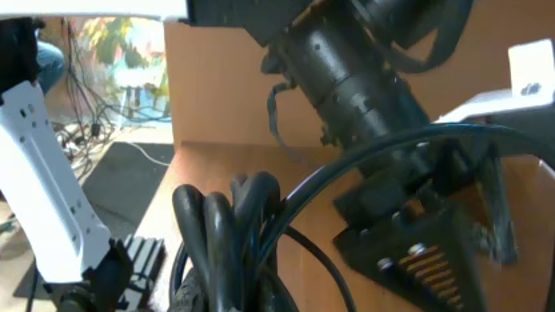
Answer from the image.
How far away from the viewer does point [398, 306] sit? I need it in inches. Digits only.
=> 25.0
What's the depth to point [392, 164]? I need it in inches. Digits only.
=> 9.5
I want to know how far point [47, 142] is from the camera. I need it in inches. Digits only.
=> 14.8
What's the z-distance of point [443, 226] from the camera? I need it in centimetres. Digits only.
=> 21.2
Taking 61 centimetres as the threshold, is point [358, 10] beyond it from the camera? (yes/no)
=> No.
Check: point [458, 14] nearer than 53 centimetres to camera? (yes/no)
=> Yes.
